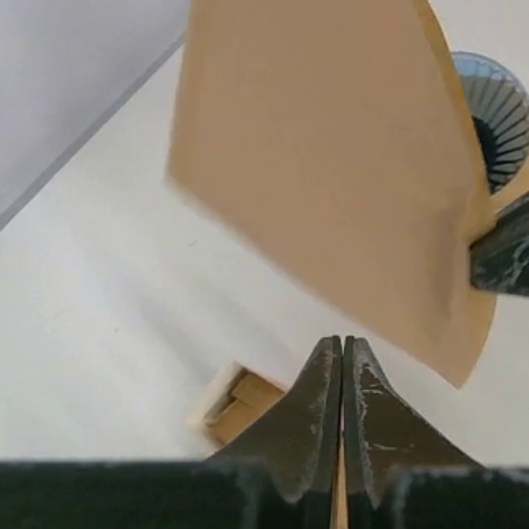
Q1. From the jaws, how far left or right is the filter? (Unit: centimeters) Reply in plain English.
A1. Probably 9.5 cm right.

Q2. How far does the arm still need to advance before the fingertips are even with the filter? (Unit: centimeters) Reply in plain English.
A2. The filter is 26.0 cm ahead.

